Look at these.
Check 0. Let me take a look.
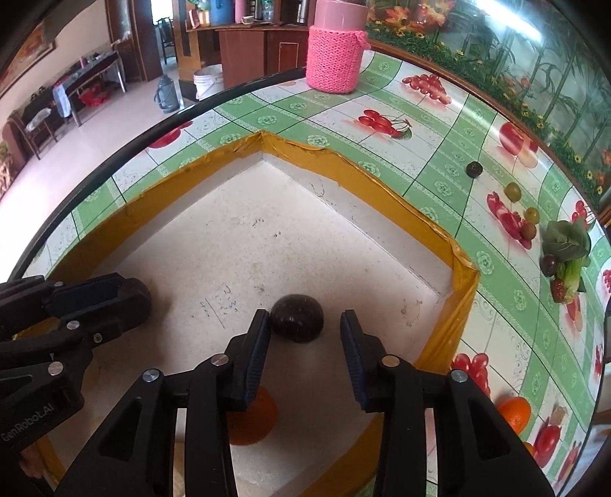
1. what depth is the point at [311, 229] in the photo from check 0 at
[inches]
6.2 inches
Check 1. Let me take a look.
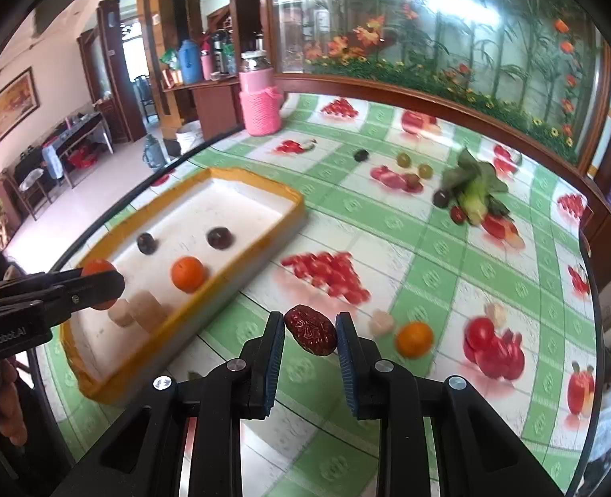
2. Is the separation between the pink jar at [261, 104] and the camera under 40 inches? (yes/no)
yes
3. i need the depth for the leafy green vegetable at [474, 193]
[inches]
10.7 inches
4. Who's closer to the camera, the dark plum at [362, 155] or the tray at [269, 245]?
the tray
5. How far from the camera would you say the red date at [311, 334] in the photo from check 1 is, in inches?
4.4 inches
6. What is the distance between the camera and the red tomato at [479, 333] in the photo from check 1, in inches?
6.5 inches
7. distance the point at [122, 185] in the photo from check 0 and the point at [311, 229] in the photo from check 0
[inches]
7.4 inches
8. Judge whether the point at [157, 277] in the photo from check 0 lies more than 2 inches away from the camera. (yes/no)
yes
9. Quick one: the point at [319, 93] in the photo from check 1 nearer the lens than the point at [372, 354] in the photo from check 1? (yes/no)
no
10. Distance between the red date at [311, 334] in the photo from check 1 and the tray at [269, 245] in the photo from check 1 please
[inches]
5.1 inches
